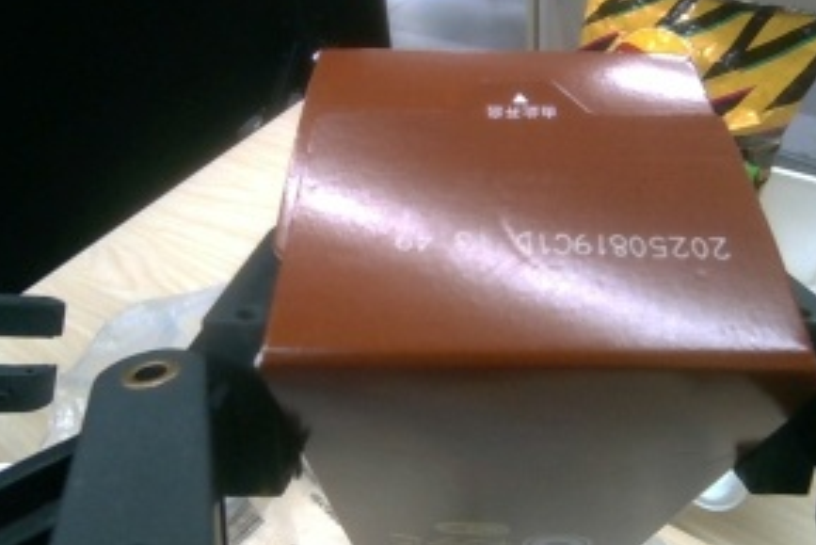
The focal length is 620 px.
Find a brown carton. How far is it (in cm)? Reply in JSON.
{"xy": [535, 255], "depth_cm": 7.0}
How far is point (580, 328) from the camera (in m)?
0.06
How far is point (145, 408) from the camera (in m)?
0.06
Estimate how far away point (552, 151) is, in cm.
8.0
